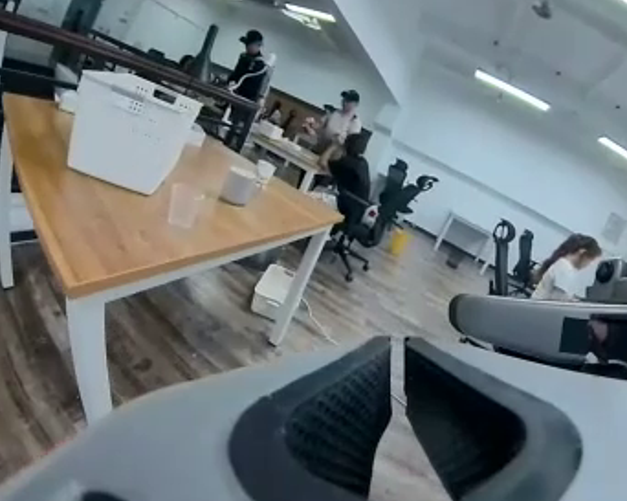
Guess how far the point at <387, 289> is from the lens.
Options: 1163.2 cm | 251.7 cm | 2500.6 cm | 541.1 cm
251.7 cm
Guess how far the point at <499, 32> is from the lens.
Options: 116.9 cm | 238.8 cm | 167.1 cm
238.8 cm
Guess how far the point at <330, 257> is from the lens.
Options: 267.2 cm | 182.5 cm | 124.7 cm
267.2 cm
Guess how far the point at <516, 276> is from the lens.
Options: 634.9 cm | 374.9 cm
374.9 cm
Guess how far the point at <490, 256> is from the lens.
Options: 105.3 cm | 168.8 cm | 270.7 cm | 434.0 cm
434.0 cm
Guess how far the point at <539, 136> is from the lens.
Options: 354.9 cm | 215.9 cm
354.9 cm
